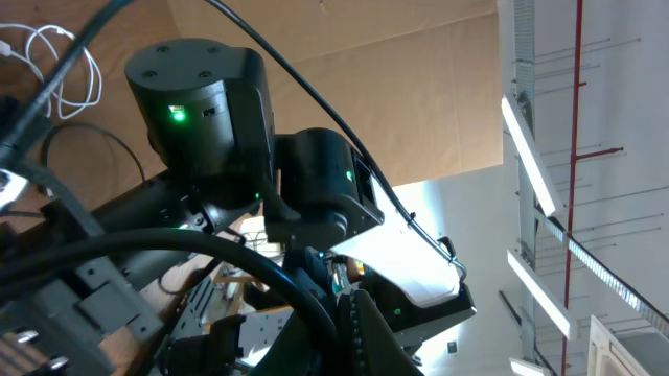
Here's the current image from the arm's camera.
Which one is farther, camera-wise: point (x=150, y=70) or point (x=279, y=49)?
Point (x=279, y=49)
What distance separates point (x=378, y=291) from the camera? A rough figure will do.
Roughly 0.41 m
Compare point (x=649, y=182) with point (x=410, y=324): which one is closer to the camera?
Point (x=410, y=324)
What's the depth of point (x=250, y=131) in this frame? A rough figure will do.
Roughly 0.19 m
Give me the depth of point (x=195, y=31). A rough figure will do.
Roughly 0.85 m
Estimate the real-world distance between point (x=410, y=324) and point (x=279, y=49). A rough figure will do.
Roughly 0.74 m
